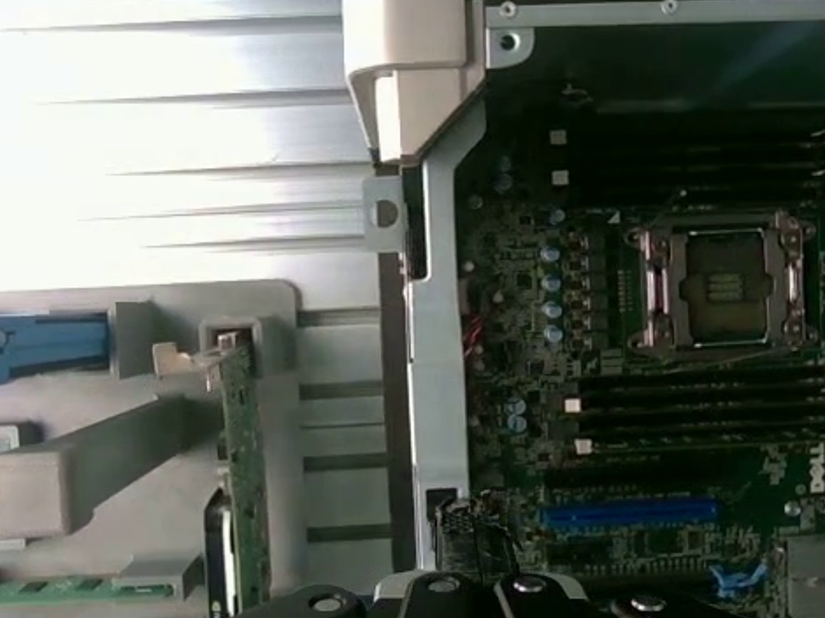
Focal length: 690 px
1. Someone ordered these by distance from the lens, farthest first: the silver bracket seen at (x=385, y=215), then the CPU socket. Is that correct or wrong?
wrong
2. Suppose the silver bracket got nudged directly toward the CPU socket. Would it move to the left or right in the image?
right
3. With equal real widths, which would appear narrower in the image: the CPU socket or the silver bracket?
the CPU socket
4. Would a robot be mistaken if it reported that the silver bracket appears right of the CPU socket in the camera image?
yes
